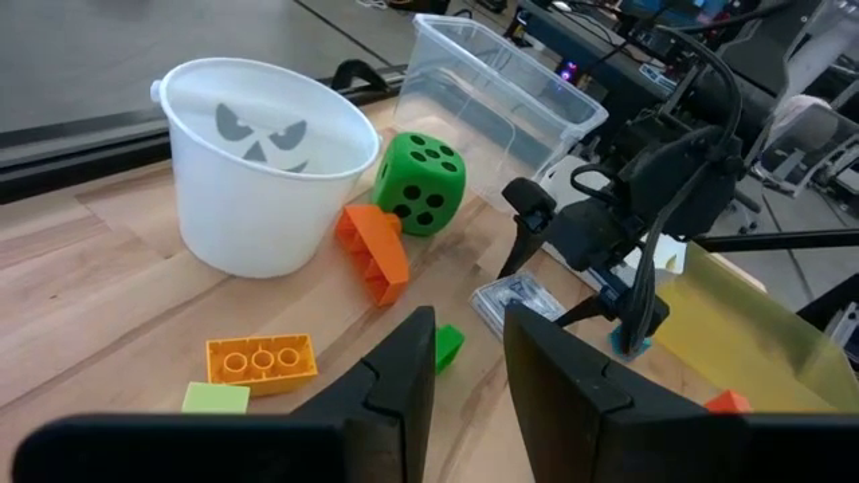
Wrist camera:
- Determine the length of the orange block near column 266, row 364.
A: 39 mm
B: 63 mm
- B
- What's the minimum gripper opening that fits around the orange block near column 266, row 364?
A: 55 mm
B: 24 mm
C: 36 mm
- C
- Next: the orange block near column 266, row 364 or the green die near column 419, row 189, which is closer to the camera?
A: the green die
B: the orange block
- B
